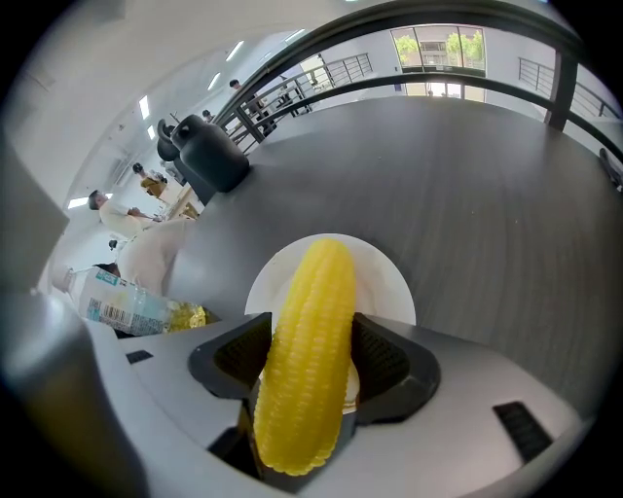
Prompt: Find the white plate and give the pixel. If it isn't there, say 'skip'.
Response: (x=392, y=283)

Prompt: Where in the image can you see a dark bottle? If it isn't there, say 'skip'.
Response: (x=210, y=157)

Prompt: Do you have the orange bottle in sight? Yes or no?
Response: no

Prompt: Could you estimate how far the spot at pixel (x=302, y=145) is from the camera? Roughly is fine. Don't use digits.
Response: thirty centimetres

Prompt: Compute the depth of the spot at pixel (x=221, y=310) in camera coordinates. Roughly is fine. Don't use digits.
Response: eighteen centimetres

